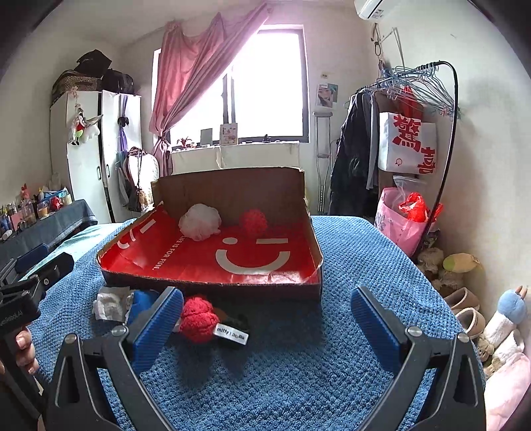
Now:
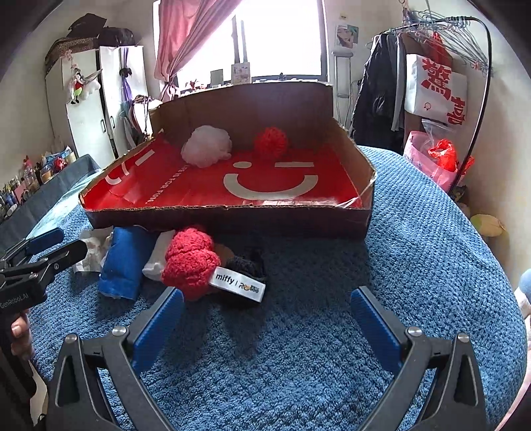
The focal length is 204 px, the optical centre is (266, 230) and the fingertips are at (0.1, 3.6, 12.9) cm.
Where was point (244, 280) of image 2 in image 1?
[235, 331]
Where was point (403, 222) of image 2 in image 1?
[356, 285]
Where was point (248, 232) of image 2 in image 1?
[235, 300]
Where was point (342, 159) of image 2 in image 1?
[307, 239]
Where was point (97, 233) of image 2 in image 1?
[115, 290]
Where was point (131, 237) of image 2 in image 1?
[149, 299]
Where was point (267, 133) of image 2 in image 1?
[250, 214]
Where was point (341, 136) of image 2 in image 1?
[307, 220]
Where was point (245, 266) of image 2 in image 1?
[235, 323]
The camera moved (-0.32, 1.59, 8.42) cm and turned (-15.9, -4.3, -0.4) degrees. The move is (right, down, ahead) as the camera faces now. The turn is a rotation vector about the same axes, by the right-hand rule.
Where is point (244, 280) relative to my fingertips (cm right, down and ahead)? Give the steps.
Same point in image 1: (235, 331)
Lens distortion: too large to triangulate
Depth by eye ≈ 12.6 cm
Right of the camera = (x - centre x) × depth / focal length = (244 - 266) × 12.6 / 204 = -1.4 cm
Down from the camera = (y - centre y) × depth / focal length = (280 - 230) × 12.6 / 204 = 3.1 cm
Offset = (right, down, depth) - fingertips = (-1.4, 3.1, 12.6) - (0.1, 3.6, 12.9) = (-1.5, -0.5, -0.3) cm
Would closing now pinch that exact spot? yes
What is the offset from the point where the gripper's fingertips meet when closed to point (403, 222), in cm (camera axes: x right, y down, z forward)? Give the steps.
Same point in image 1: (356, 285)
Lens distortion: too large to triangulate
Depth by eye ≈ 20.4 cm
Right of the camera ≈ 16.4 cm
Down from the camera ≈ -1.0 cm
Offset = (right, down, depth) - fingertips = (16.4, -1.0, 20.4) - (0.1, 3.6, 12.9) = (16.3, -4.6, 7.5) cm
Would closing now pinch that exact spot? no
